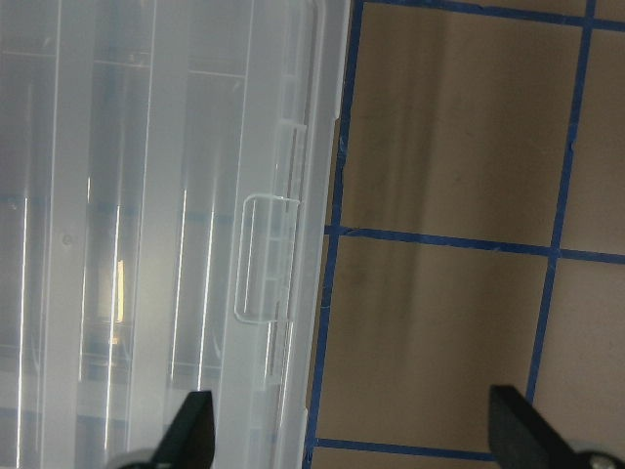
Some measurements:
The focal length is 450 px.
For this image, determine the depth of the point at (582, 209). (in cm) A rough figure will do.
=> 47 cm
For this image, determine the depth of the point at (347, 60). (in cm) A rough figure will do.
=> 45 cm
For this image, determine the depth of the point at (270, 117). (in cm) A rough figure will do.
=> 42 cm
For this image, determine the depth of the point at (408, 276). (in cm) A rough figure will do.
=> 48 cm
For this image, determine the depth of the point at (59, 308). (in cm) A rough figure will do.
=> 43 cm
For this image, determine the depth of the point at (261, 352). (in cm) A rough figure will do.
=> 44 cm
